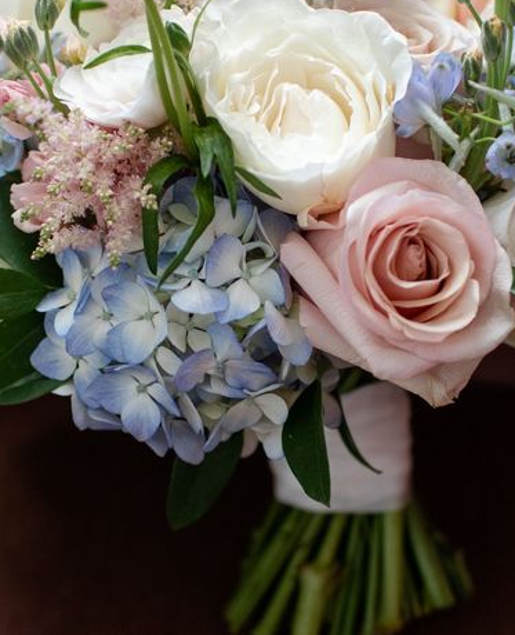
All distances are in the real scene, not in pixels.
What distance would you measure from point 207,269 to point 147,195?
1.8 inches

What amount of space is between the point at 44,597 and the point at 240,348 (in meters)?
0.34

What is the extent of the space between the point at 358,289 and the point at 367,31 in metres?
0.12

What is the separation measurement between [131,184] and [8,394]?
15cm

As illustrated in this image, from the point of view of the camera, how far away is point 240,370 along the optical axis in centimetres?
52

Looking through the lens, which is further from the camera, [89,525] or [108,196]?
[89,525]

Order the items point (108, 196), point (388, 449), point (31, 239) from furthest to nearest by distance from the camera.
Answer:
point (388, 449) → point (31, 239) → point (108, 196)

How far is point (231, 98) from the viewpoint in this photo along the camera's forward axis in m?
0.49

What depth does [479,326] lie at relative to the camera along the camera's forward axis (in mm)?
502

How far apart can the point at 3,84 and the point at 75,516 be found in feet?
1.30

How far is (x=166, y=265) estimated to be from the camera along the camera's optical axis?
518 mm

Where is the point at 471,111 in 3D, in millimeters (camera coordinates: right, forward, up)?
(103, 512, 99)

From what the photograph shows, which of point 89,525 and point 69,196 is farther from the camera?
point 89,525

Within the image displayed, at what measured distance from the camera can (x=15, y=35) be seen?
0.52 m

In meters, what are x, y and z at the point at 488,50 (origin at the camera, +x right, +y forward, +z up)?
(0.11, 0.49, 0.12)

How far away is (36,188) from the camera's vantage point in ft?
1.76

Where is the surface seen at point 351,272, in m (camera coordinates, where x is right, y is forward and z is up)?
(0.04, 0.49, 0.02)

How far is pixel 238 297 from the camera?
51 cm

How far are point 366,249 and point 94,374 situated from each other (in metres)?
0.15

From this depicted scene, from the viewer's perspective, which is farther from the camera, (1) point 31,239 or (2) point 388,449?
(2) point 388,449

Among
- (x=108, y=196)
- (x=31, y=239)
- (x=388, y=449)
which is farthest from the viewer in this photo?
(x=388, y=449)

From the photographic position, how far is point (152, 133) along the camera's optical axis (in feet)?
1.73

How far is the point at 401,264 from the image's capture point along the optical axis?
1.64 feet
